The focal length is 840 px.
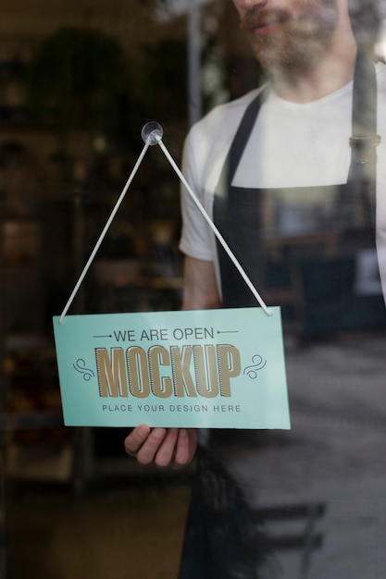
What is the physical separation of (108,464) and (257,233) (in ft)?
3.41

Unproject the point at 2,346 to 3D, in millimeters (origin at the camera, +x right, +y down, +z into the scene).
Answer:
(-638, 190, 2812)

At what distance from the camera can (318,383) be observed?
3.47 feet

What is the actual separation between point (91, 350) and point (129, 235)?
1312 mm

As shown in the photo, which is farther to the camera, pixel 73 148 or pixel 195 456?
pixel 73 148

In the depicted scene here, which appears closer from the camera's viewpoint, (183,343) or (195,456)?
(183,343)

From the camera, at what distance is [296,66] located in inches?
42.5

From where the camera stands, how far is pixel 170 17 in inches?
83.7

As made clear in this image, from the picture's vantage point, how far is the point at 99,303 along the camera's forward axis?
179 centimetres

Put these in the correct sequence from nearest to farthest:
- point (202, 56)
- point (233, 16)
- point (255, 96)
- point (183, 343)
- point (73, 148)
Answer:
1. point (183, 343)
2. point (255, 96)
3. point (233, 16)
4. point (202, 56)
5. point (73, 148)

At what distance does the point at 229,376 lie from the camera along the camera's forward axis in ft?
3.19

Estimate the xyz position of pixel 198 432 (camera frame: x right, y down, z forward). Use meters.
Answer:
(0.01, 0.20, 1.16)

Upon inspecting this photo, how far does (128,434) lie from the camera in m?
1.13

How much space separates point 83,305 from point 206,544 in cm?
40

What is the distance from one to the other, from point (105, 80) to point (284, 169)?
148 centimetres

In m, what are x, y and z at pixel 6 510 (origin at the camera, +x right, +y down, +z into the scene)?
(-0.57, 0.68, 2.58)

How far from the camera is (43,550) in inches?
84.0

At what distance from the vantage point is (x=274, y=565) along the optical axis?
3.70 feet

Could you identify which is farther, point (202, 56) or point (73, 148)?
point (73, 148)

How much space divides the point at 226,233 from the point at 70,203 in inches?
67.5

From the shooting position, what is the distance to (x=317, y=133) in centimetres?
107

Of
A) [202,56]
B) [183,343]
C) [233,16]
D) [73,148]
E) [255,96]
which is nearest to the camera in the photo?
[183,343]

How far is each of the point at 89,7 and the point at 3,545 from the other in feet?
5.23
